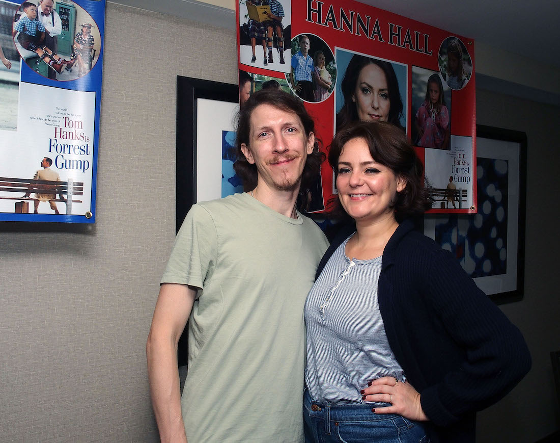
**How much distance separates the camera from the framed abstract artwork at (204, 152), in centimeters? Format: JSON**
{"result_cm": 189.2}

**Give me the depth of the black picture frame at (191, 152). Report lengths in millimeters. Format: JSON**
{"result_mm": 1863}

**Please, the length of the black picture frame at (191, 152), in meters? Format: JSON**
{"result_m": 0.889}

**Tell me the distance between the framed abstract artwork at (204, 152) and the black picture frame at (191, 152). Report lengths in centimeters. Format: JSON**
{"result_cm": 4.8}

